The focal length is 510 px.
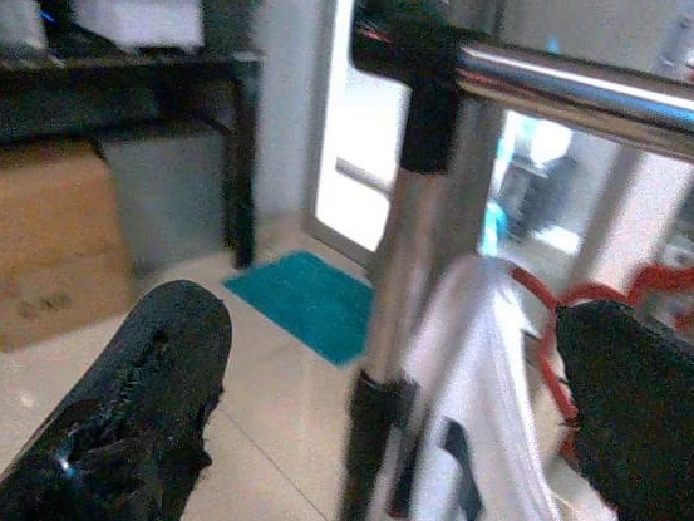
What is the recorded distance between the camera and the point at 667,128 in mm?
144

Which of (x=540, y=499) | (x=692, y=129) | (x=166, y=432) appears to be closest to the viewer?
(x=166, y=432)

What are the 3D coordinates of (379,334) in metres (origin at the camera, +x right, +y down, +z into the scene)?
(0.017, 0.038, 0.261)

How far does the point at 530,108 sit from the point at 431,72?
40mm

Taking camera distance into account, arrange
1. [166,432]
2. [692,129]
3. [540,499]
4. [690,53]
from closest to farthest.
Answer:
[166,432] < [692,129] < [540,499] < [690,53]

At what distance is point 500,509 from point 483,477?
17 mm

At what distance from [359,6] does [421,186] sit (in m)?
0.08

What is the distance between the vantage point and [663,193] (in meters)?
0.66

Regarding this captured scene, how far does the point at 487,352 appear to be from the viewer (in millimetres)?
277

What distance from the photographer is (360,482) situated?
308mm

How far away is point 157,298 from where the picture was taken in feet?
0.29

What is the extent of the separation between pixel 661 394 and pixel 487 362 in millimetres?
210

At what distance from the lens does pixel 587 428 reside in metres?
0.09

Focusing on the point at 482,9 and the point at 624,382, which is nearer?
the point at 624,382

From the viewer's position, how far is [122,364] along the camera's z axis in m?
0.07

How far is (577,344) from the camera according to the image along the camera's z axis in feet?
0.31

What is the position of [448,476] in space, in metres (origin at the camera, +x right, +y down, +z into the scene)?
(0.062, 0.132, 0.310)

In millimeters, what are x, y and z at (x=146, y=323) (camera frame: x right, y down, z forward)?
(-32, 10, 81)

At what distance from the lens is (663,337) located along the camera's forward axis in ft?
0.26

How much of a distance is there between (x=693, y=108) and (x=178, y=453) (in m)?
0.15

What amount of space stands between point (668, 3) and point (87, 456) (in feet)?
3.61

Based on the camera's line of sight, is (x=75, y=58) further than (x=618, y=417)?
Yes

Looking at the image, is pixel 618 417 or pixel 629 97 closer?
pixel 618 417
